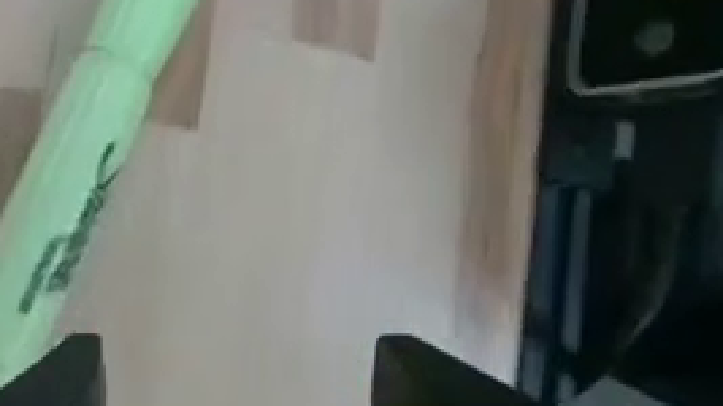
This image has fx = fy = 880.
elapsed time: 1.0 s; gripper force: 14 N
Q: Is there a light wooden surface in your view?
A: Yes, a light wooden surface fills the middle of the view.
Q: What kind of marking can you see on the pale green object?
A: It has dark, blurry lettering printed along it.
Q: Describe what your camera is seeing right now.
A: A pale green, elongated object with dark lettering lies on a light wooden surface, with dark equipment along the right side and two black gripper fingers at the bottom.
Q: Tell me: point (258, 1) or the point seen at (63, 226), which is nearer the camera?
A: The point seen at (63, 226).
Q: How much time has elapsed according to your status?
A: 1.0 s
